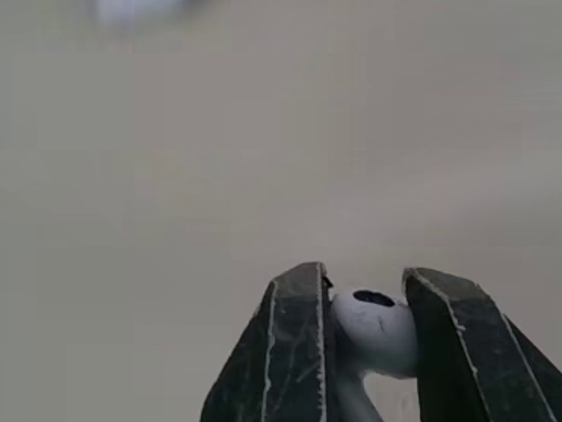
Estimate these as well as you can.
Operator: Could you estimate how far the point at (x=463, y=288) is from the camera in centimeters?
Robot: 8.1
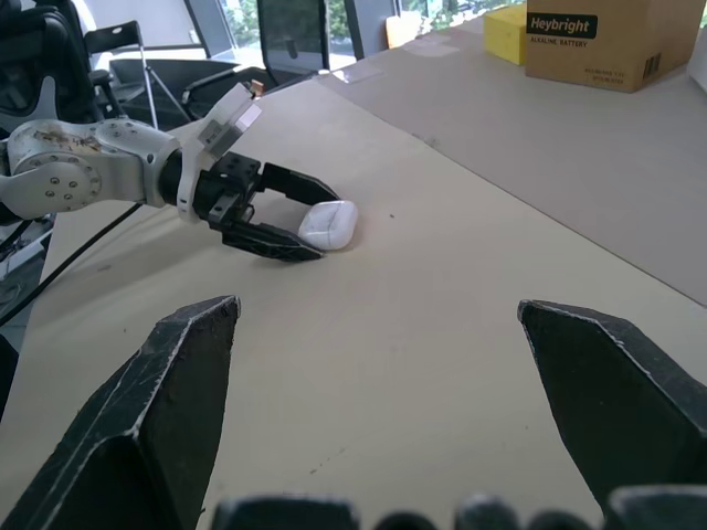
Operator: Could you estimate how far the point at (x=411, y=322) is from the camera in centimeters?
Robot: 25.7
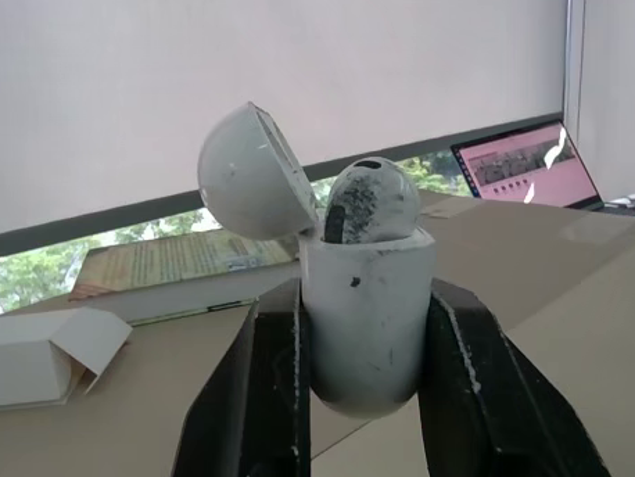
Operator: Could you estimate how far the point at (x=341, y=254) is from the camera in centimeters?
Robot: 7.5
